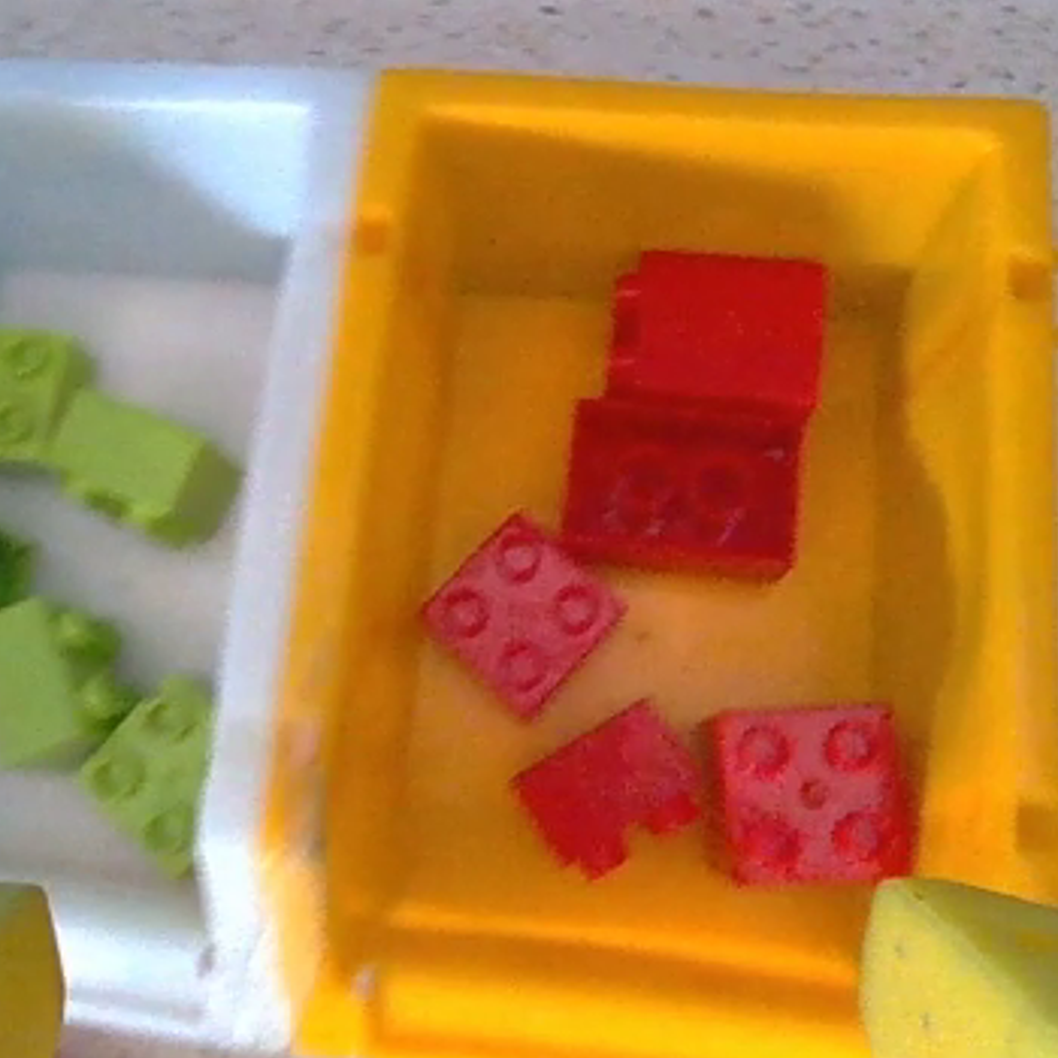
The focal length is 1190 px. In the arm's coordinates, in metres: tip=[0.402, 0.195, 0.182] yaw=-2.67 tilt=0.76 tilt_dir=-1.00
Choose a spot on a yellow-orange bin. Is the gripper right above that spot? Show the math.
Yellow-orange bin: at (678, 113)
Where the gripper would land: (534, 894)
Offset right in the image ≈ 0.033 m
Offset up in the image ≈ 0.133 m
Image right, in the arm's axes = (cos(yaw), sin(yaw)) = (cos(-2.67), sin(-2.67)) = (-0.891, -0.454)
Image up, in the arm's axes = (-sin(yaw), cos(yaw)) = (0.454, -0.891)
Move = offset right × image right + offset up × image up = 0.033 × (-0.891, -0.454) + 0.133 × (0.454, -0.891) = (0.031, -0.133) m
Goal = tip + move = (0.402, 0.195) + (0.031, -0.133) = (0.433, 0.062) m
Distance to move = √(0.031² + (-0.133)²) = 0.137 m
Lined up (within 0.02 m)? 0.137 ≥ 0.02, so no
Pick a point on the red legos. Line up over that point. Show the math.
Red legos: at (684, 488)
Where the gripper would land: (534, 894)
Offset right in the image ≈ 0.035 m
Offset up in the image ≈ 0.081 m
Image right, in the arm's axes = (cos(yaw), sin(yaw)) = (cos(-2.67), sin(-2.67)) = (-0.891, -0.454)
Image up, in the arm's axes = (-sin(yaw), cos(yaw)) = (0.454, -0.891)
Move = offset right × image right + offset up × image up = 0.035 × (-0.891, -0.454) + 0.081 × (0.454, -0.891) = (0.006, -0.088) m
Goal = tip + move = (0.402, 0.195) + (0.006, -0.088) = (0.408, 0.107) m
Distance to move = √(0.006² + (-0.088)²) = 0.088 m
Already lined up (within 0.02 m)? 0.088 ≥ 0.02, so no
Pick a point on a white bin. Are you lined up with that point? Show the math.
White bin: at (10, 113)
Where the gripper would land: (534, 894)
Offset right in the image ≈ -0.095 m
Offset up in the image ≈ 0.147 m
Image right, in the arm's axes = (cos(yaw), sin(yaw)) = (cos(-2.67), sin(-2.67)) = (-0.891, -0.454)
Image up, in the arm's axes = (-sin(yaw), cos(yaw)) = (0.454, -0.891)
Move = offset right × image right + offset up × image up = -0.095 × (-0.891, -0.454) + 0.147 × (0.454, -0.891) = (0.151, -0.088) m
Goal = tip + move = (0.402, 0.195) + (0.151, -0.088) = (0.553, 0.107) m
Distance to move = √(0.151² + (-0.088)²) = 0.175 m
Lined up (within 0.02 m)? 0.175 ≥ 0.02, so no
